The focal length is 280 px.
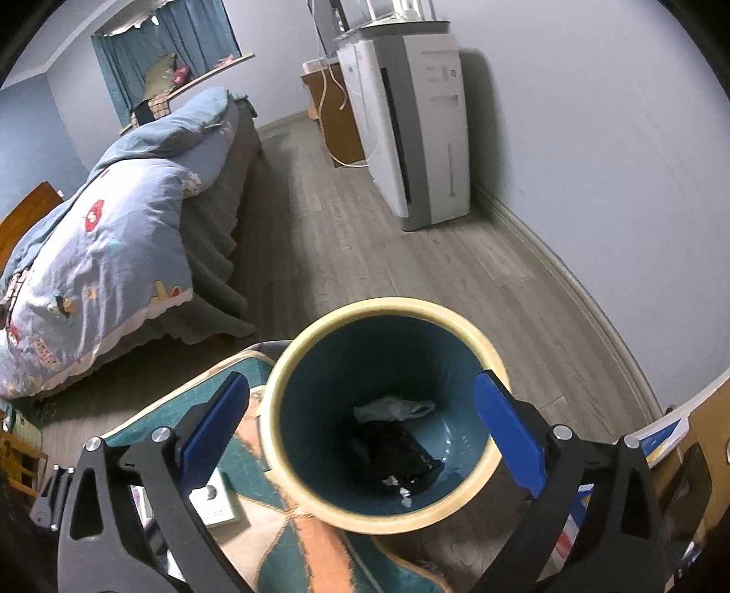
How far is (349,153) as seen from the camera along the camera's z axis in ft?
3.947

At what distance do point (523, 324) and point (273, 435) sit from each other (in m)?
0.544

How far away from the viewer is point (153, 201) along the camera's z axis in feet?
1.162

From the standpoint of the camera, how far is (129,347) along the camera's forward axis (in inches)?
22.12

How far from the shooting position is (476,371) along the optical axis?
28.6 centimetres

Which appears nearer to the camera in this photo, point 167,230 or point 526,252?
point 167,230

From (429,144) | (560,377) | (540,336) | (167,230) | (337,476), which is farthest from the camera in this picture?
(429,144)

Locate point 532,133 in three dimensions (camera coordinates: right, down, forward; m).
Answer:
(0.370, -0.357, 0.446)

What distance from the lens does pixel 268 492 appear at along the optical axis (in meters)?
0.242

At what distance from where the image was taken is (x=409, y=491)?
1.160ft

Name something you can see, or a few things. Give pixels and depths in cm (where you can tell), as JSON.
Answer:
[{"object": "black plastic bag", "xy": [395, 456], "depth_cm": 40.0}, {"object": "blue quilt", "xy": [105, 247]}, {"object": "crumpled clear plastic bag", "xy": [393, 407]}, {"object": "white appliance", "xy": [415, 123], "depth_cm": 57.7}]

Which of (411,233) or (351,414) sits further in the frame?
(411,233)

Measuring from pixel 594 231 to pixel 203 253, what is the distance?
84.1 centimetres

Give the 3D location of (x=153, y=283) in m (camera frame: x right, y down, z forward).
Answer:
(-0.347, -0.026, 0.373)

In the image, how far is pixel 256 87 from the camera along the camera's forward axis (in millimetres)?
2005

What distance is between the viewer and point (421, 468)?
385 millimetres

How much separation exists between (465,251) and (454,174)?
22.2 cm

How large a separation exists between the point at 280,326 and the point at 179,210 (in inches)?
15.41
